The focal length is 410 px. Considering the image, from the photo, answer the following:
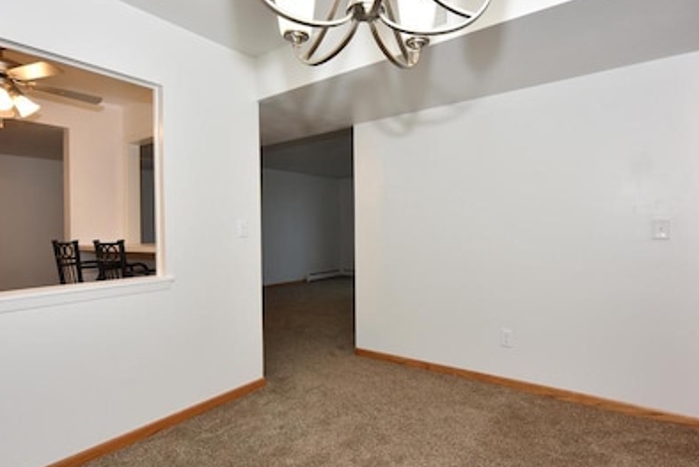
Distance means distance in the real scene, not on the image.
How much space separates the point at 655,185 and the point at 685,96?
507mm

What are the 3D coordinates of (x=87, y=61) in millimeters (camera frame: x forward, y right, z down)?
(2119, -1345, -889)

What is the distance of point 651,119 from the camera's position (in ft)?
7.56

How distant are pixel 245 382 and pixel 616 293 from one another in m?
2.52

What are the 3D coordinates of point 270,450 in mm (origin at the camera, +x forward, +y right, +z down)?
(2145, -406, 1124)

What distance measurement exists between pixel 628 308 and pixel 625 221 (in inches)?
20.8

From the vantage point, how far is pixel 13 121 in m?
3.88

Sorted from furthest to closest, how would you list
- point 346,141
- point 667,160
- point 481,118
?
point 346,141 > point 481,118 > point 667,160

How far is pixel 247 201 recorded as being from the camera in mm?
2936

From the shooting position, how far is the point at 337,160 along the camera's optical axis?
23.8 ft

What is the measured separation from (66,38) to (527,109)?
2725 mm

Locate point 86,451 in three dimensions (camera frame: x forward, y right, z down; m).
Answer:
(2.11, -1.33, 1.10)

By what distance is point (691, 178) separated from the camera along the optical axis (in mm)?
2205

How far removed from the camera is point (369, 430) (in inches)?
91.2

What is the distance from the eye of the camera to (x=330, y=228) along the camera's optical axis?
899 centimetres

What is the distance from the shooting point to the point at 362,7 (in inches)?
47.9

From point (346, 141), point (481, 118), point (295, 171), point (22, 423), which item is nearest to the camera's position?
point (22, 423)

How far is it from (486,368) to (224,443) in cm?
186

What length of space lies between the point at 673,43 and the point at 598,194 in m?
0.88

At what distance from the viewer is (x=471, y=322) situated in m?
3.06

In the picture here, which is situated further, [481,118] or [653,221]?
[481,118]

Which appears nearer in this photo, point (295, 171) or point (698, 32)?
point (698, 32)

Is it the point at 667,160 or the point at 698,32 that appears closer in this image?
the point at 698,32
